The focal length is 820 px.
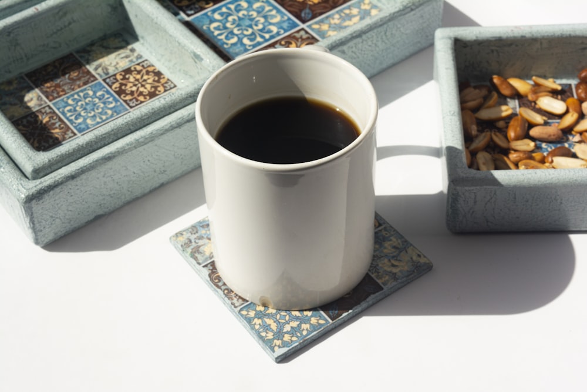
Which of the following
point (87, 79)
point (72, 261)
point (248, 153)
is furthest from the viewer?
point (87, 79)

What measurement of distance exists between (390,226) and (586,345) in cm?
15

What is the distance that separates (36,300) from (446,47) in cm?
36

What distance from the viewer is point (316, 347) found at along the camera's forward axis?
21.1 inches

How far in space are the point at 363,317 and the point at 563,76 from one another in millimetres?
290

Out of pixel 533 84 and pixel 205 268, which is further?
pixel 533 84

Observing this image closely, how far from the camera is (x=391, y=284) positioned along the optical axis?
56 cm

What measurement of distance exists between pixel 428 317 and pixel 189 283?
0.17m

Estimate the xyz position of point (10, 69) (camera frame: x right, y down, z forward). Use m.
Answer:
(-0.25, -0.11, 0.71)

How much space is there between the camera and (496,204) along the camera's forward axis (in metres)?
0.56

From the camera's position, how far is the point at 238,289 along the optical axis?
0.54 m

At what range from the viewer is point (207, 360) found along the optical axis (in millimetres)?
537

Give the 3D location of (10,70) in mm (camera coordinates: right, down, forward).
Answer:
(-246, -109, 713)

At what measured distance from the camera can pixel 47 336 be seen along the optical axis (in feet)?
1.83

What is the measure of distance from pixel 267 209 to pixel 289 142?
71mm

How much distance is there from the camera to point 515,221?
0.58 meters

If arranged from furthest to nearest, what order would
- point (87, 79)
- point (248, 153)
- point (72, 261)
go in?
point (87, 79), point (72, 261), point (248, 153)

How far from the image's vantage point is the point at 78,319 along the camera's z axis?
0.57 m

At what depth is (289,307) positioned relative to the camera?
1.75 ft

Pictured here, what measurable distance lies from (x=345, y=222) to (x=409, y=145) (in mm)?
205

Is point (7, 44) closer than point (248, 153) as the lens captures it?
No

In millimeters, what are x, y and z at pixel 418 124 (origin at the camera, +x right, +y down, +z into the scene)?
(105, -60, 686)

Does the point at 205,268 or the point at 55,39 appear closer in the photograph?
the point at 205,268
